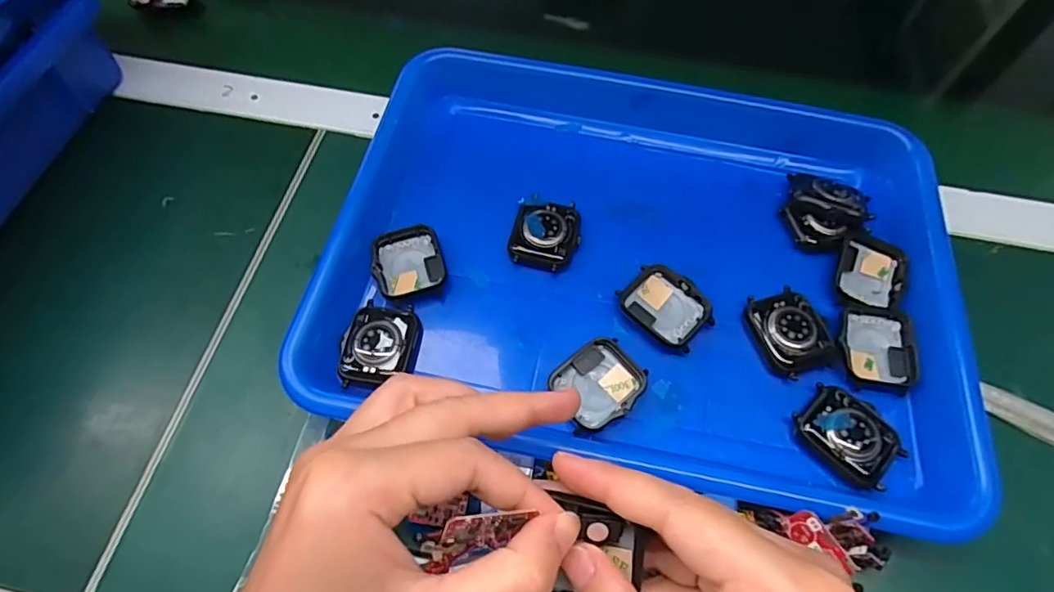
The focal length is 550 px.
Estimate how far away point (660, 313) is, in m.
0.287
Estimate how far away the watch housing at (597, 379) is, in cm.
27.3
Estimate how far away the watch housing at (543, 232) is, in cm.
31.1
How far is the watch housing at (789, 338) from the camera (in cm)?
28.8
